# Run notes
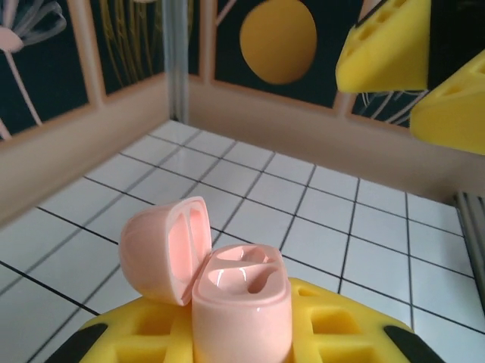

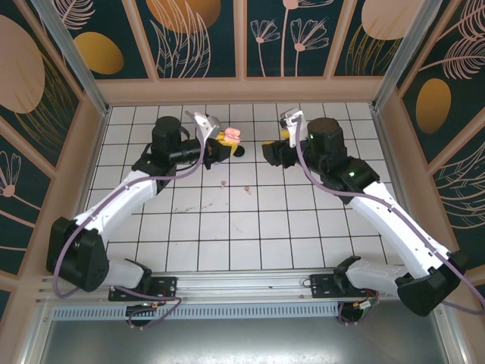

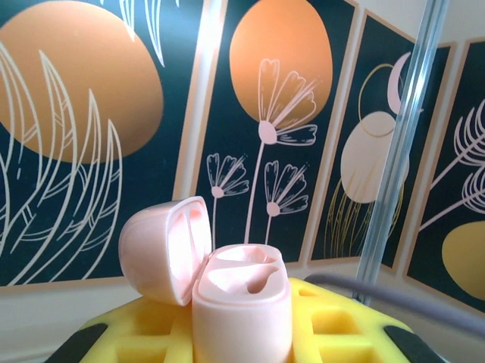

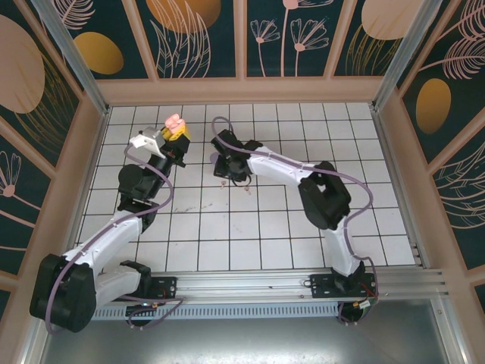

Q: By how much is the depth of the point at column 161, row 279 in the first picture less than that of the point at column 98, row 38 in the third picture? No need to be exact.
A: 368 millimetres
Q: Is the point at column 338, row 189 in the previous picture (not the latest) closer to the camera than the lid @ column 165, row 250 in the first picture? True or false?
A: False
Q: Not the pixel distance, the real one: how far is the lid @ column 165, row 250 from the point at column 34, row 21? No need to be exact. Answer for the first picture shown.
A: ~541 millimetres
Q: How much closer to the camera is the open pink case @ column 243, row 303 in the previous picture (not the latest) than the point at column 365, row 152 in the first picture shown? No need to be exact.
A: 652 millimetres
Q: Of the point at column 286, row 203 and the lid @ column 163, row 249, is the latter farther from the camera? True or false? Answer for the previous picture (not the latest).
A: False
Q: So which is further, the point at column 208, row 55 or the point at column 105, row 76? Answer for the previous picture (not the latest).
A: The point at column 208, row 55
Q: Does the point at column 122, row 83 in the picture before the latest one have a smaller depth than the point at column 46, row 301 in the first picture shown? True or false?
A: False
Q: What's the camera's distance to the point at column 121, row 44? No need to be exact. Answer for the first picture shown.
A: ~608 millimetres
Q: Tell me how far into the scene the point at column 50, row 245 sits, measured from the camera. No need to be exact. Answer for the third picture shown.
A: ~459 millimetres
